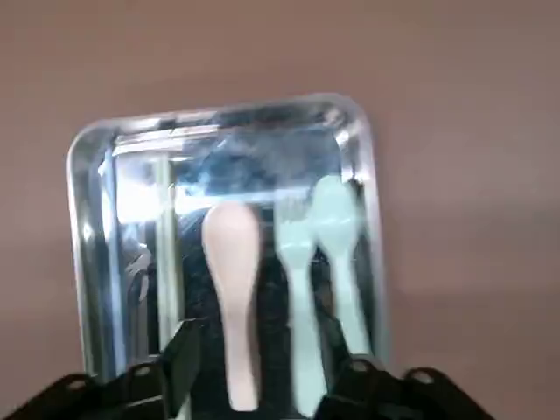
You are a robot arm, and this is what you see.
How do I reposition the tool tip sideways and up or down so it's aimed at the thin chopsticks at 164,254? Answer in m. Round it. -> Left: 0.08 m and up: 0.01 m.
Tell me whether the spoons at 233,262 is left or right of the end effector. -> Left.
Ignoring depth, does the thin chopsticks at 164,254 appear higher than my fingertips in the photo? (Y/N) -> Y.
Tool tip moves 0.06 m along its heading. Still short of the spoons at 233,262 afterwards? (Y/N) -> Y.
